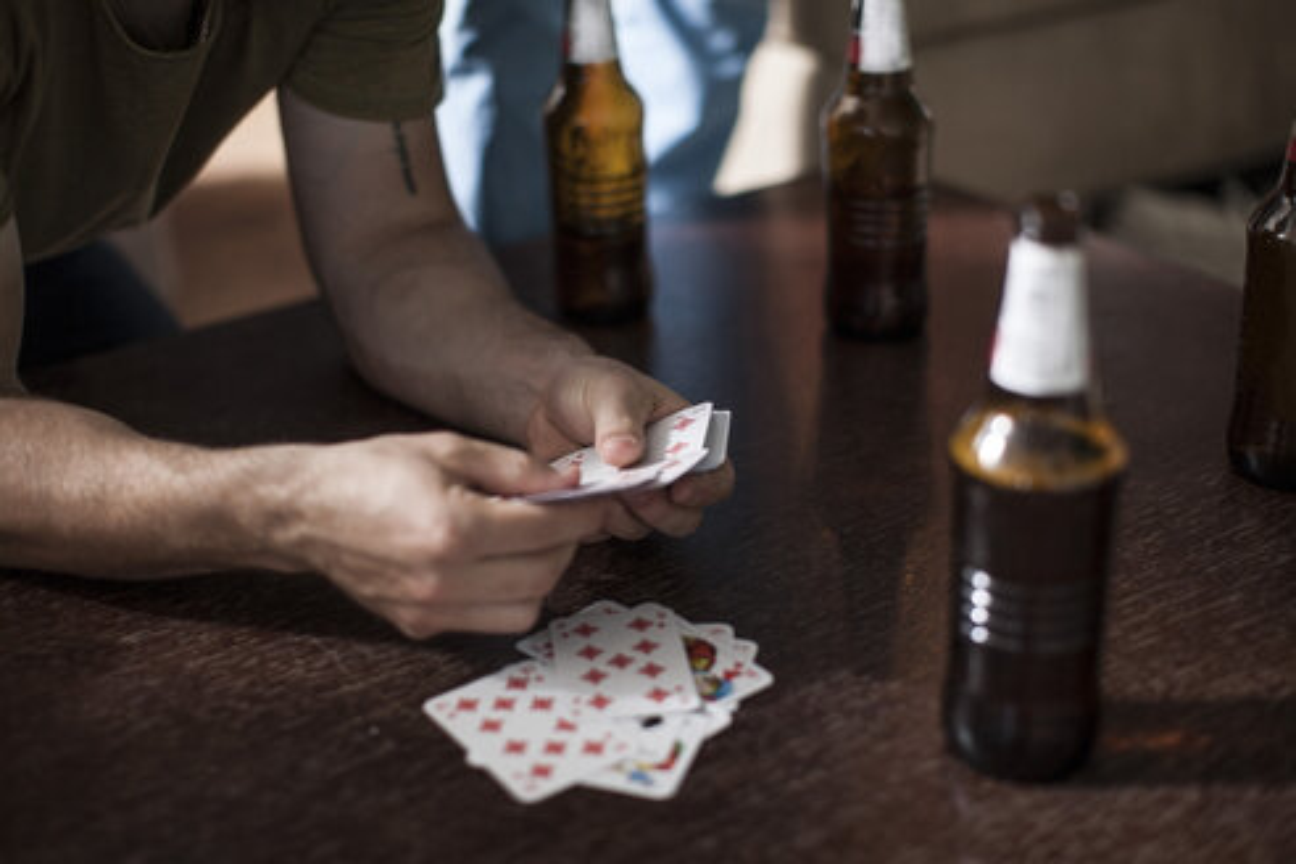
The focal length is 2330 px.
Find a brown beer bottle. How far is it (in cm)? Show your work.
Position in the image: (1033, 522)
Opposite edges: (1018, 775), (1054, 196)
Size in pixels = sqrt((1054 - 1018)**2 + (775 - 196)**2) = 580 px
Actual size ~ 21.4 cm
Distance = focal length * actual size / size in pixels = 2330 * 21.4 / 580 = 86.0 cm
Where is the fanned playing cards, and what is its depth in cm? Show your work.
Position in the image: (604, 702)
Opposite edges: (454, 738), (765, 670)
Size in pixels = sqrt((765 - 454)**2 + (738 - 670)**2) = 318 px
Actual size ~ 13.1 cm
Distance = focal length * actual size / size in pixels = 2330 * 13.1 / 318 = 96.0 cm
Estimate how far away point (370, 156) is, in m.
1.336
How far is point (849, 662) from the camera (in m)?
0.982
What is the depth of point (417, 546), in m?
0.954
